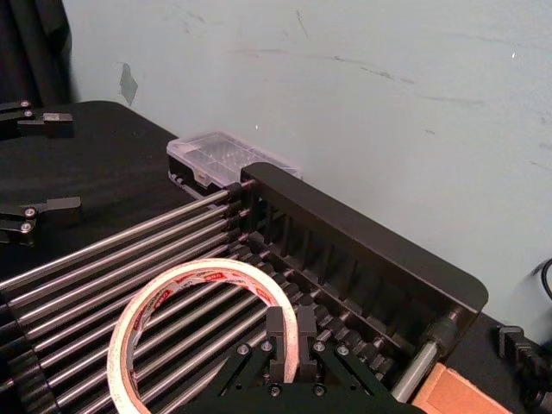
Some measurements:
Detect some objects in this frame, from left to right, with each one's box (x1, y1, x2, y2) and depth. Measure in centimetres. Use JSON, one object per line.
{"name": "black metal dish rack", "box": [0, 164, 487, 414], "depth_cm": 25.8}
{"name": "clear plastic organizer box", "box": [166, 132, 302, 188], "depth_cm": 40.6}

